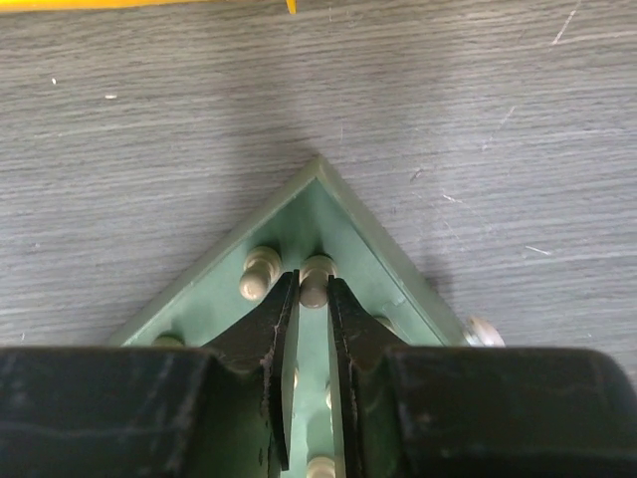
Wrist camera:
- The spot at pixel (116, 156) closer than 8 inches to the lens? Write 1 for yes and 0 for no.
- 1
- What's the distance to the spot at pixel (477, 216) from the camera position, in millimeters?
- The depth is 167 millimeters.
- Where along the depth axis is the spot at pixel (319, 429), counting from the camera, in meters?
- That's 0.201 meters.
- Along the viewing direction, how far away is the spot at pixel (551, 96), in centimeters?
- The depth is 15.1 centimeters.
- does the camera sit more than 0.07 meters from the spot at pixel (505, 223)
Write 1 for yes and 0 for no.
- 1
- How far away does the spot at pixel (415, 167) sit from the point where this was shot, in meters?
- Roughly 0.160 meters from the viewpoint.
